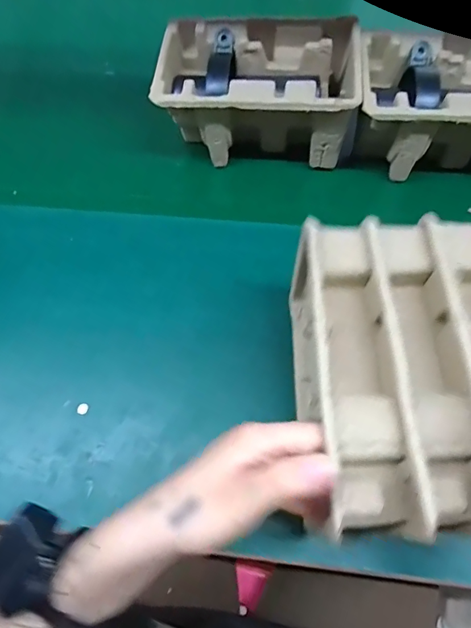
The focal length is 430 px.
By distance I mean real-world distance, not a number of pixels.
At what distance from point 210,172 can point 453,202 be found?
322mm

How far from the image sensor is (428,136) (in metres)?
0.46

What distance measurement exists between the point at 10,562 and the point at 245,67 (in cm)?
52.9

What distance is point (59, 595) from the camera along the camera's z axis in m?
0.26

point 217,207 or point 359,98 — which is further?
point 217,207

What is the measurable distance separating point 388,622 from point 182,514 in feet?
1.11

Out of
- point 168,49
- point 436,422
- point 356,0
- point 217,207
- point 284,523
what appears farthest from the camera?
point 356,0

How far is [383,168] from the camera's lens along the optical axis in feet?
1.75

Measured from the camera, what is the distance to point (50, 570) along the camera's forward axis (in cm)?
26.1

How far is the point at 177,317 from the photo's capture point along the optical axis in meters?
0.48

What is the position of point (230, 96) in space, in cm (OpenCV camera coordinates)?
(-0.5, -23.0, 45.1)

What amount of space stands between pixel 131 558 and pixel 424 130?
475 millimetres

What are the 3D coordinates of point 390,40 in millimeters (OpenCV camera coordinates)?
(177, -313, 487)

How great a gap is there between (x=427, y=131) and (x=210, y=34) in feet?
0.91

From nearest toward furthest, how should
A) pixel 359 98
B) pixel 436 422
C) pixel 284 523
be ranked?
pixel 436 422 → pixel 284 523 → pixel 359 98

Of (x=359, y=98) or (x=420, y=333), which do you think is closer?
(x=420, y=333)

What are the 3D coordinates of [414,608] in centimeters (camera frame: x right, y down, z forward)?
(19.2, 31.6, 45.6)

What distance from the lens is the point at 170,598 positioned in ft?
1.50

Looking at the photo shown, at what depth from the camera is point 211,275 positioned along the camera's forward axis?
0.50 meters

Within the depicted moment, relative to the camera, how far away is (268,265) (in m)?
0.51

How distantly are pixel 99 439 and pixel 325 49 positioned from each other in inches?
19.16

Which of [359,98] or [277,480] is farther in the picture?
[359,98]

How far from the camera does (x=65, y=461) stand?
397 mm
